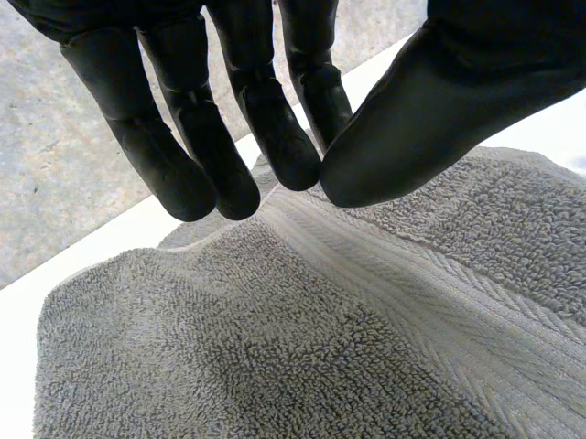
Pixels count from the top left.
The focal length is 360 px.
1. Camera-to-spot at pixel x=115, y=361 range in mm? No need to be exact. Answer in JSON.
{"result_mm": 199}
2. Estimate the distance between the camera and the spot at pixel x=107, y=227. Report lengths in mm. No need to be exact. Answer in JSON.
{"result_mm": 572}
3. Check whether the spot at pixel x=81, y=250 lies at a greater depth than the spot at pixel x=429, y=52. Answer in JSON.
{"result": true}
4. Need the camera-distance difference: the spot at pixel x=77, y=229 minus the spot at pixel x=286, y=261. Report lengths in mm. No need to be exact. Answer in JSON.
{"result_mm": 370}
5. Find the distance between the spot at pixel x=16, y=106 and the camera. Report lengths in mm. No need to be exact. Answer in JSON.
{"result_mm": 509}
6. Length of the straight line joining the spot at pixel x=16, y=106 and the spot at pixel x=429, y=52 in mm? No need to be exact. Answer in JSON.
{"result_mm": 625}
